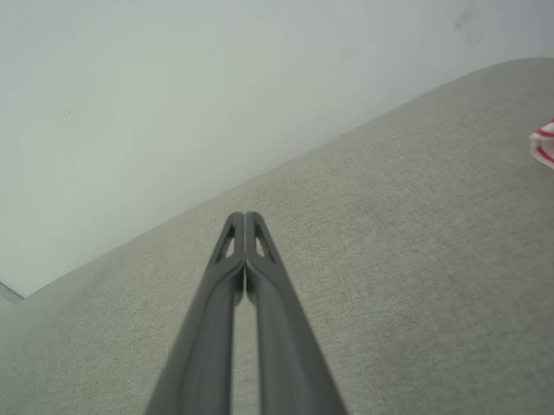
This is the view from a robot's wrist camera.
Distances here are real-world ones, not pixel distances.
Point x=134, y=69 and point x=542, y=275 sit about 629 mm from each other.
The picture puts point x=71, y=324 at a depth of 353 mm.
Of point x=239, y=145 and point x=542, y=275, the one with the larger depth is point x=239, y=145.
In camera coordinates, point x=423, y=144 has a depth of 318 mm.
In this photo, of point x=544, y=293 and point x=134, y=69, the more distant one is point x=134, y=69.
